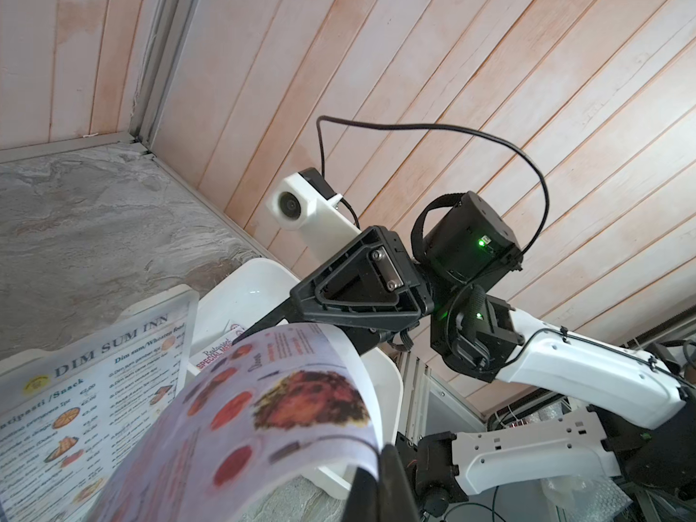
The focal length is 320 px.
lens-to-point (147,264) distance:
53cm
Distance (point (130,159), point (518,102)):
69cm
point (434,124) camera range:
53cm
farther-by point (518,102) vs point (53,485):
25cm
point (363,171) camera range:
63cm
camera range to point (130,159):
64cm
